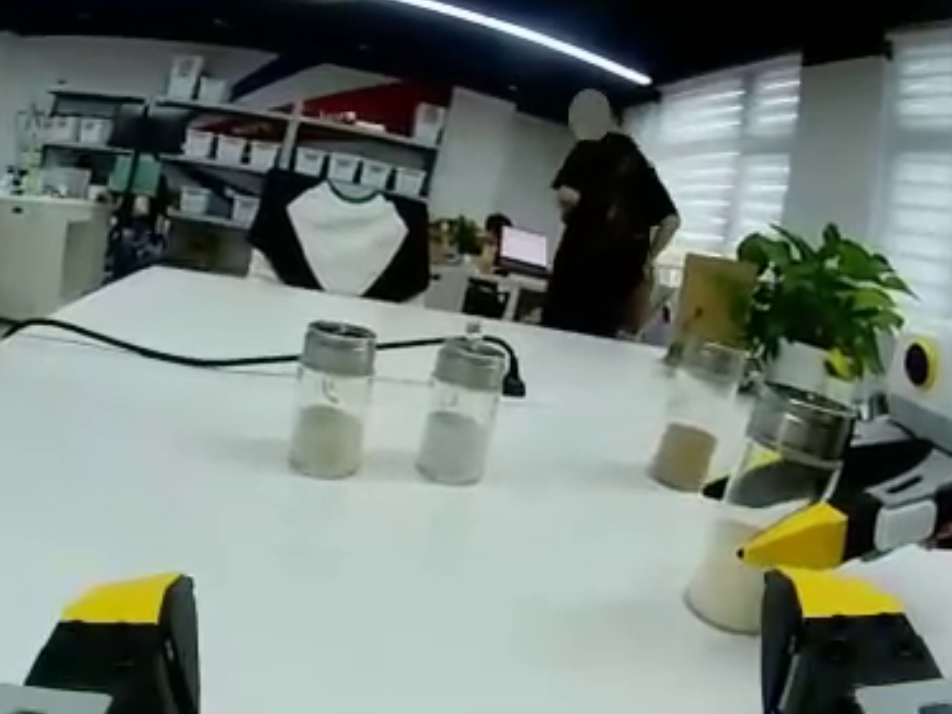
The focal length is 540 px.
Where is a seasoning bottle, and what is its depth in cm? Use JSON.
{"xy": [341, 351], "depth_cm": 29.4}
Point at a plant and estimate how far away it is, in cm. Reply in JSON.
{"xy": [826, 293], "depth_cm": 81.4}
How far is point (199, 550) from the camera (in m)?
0.20
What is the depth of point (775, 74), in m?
2.75
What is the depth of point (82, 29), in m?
3.36
